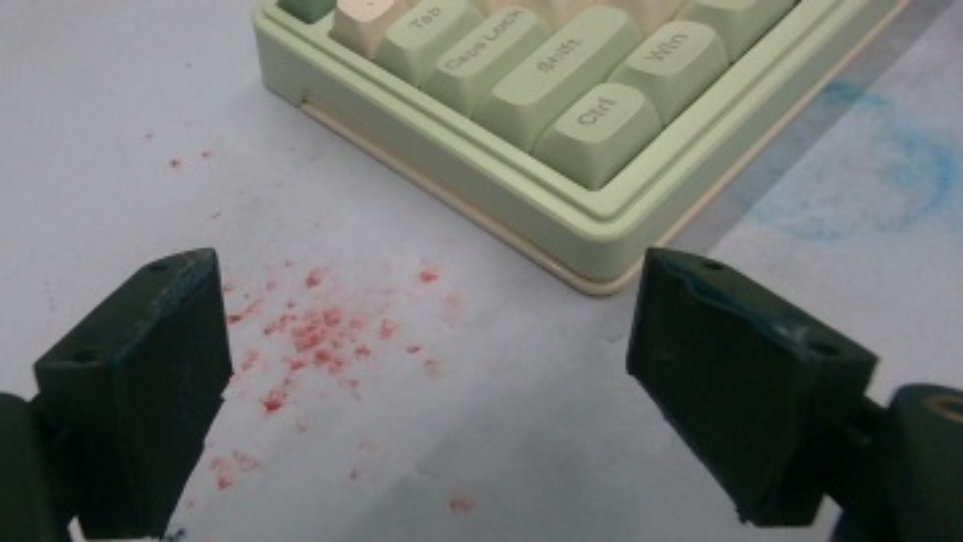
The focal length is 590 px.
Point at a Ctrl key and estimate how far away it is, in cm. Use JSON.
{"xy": [608, 128], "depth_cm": 12.1}
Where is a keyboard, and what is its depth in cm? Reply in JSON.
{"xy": [573, 114], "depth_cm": 12.5}
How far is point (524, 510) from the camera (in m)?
0.116
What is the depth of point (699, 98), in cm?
12.7
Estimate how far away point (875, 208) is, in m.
0.127
